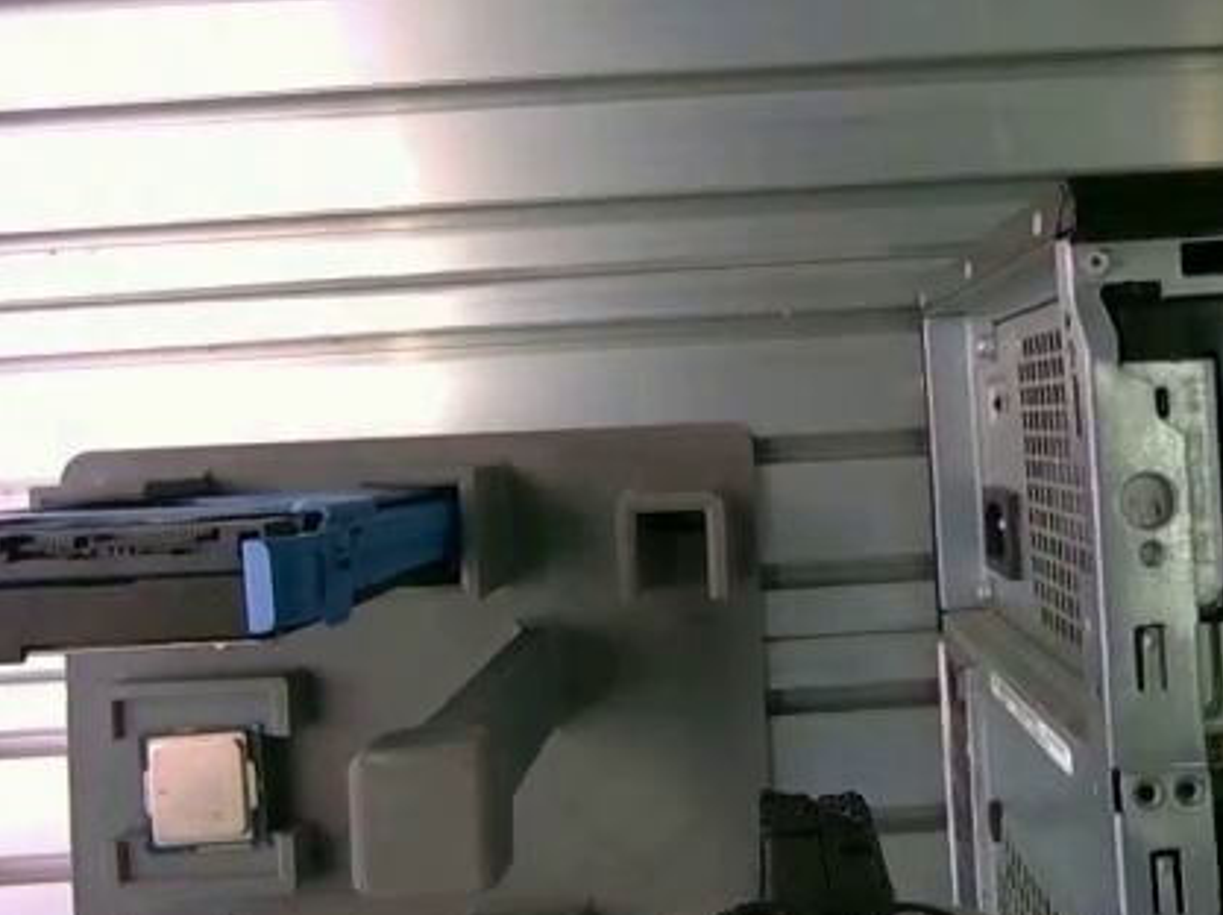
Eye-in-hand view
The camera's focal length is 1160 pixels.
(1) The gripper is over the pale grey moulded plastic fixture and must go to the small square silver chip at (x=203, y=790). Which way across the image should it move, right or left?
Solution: Left
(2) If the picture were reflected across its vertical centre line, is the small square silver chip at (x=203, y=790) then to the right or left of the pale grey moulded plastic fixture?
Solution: Right
